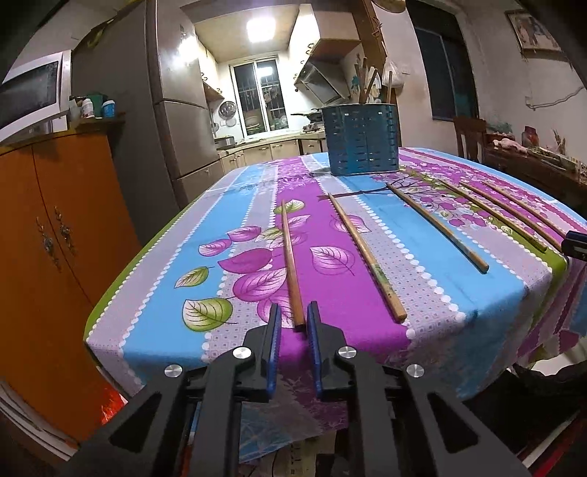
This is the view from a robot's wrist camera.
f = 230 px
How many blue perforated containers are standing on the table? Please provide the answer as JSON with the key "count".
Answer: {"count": 1}
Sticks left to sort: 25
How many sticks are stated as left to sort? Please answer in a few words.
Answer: 25 sticks
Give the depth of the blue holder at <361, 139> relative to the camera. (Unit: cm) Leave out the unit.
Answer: 37.7
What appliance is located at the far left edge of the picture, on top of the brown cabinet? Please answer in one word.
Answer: Microwave
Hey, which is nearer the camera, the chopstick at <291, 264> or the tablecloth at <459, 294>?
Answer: tablecloth
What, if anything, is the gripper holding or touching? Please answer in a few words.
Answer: A thin wooden stick
